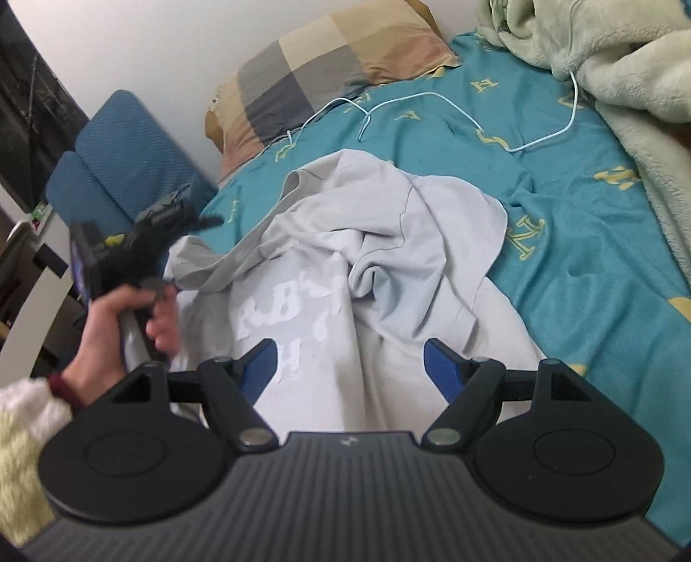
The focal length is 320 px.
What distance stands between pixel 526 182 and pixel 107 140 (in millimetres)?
1394

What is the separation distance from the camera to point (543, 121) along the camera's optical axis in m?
0.340

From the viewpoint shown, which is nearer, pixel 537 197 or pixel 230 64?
pixel 537 197

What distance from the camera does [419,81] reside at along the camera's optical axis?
624 mm

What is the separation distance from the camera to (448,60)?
61.7 cm

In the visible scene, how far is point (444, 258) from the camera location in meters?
0.243

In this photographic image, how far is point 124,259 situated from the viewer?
255 millimetres

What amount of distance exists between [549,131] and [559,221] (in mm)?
161

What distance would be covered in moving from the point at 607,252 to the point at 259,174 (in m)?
0.675

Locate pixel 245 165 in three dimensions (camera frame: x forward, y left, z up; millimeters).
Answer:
(789, 278, 267)

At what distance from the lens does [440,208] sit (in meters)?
0.285

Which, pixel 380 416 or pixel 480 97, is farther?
pixel 480 97

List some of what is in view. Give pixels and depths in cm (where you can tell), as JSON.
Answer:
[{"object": "teal bedsheet", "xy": [583, 242], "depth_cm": 22.5}, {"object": "blue chair", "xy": [125, 160], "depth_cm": 101.1}, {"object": "checked pillow", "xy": [328, 65], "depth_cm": 73.7}, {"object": "thin white cable", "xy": [424, 94]}, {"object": "pale green fleece blanket", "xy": [604, 56]}, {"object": "pale grey T-shirt", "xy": [345, 268], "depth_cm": 27.2}]

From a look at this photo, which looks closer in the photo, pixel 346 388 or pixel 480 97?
pixel 346 388

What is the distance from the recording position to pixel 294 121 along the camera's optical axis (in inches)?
30.22

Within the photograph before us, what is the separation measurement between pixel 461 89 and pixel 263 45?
0.755m

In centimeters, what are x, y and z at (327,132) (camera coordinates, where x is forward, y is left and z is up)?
(62.3, 4.8, 27.7)

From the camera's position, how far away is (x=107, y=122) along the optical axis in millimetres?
909
